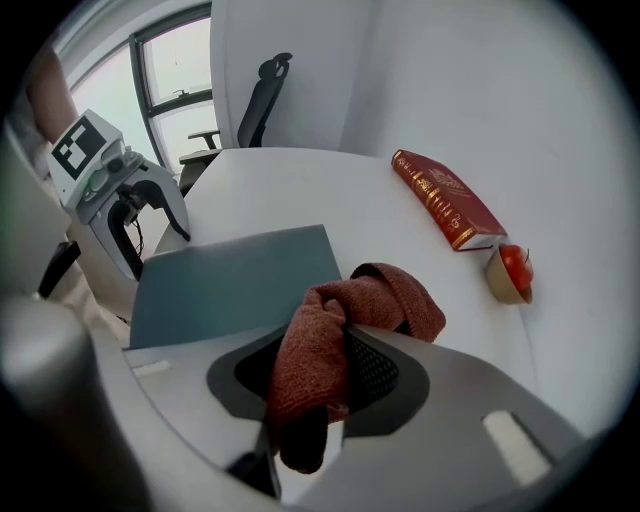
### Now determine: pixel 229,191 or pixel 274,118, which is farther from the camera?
pixel 274,118

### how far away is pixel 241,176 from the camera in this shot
24 cm

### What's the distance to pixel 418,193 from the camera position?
27 cm

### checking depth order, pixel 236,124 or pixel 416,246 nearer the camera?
pixel 416,246

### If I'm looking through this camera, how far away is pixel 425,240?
21 cm

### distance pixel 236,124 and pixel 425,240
143 cm

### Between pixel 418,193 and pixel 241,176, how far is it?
34 cm

